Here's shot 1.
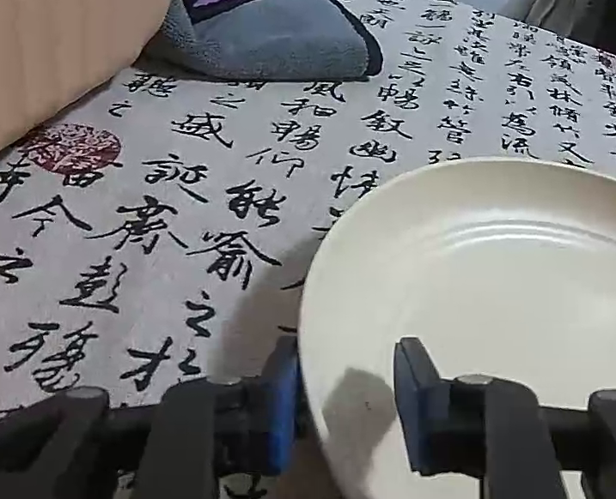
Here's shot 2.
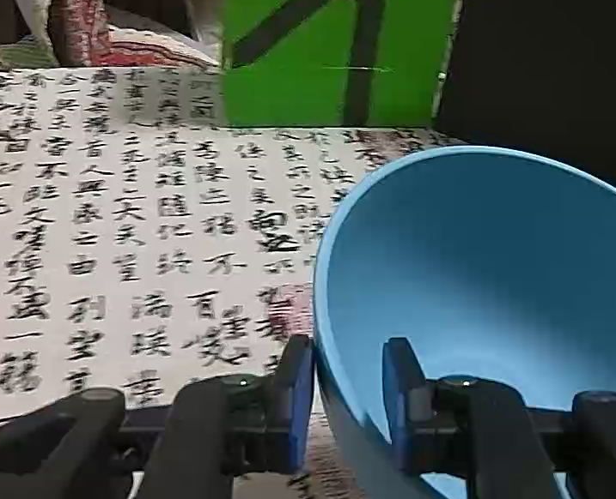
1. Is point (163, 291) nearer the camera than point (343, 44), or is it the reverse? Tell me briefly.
Point (163, 291) is closer to the camera.
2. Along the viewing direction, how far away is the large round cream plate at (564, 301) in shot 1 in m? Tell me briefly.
I'd estimate 0.213 m.
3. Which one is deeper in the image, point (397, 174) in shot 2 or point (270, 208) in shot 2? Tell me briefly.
Point (270, 208) in shot 2, I'd say.
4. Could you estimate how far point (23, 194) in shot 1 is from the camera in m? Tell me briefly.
About 0.218 m from the camera.
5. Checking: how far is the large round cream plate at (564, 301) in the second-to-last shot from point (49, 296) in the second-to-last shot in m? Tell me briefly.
I'd say 0.171 m.
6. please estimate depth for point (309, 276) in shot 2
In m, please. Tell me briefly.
Close to 0.389 m.
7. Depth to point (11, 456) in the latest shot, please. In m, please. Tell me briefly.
Approximately 0.080 m.
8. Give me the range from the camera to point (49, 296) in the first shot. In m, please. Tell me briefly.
It's 0.187 m away.
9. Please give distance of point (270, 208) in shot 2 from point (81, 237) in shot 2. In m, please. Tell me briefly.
Straight line: 0.128 m.
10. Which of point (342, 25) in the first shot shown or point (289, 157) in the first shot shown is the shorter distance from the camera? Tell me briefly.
Point (289, 157) in the first shot shown, I think.
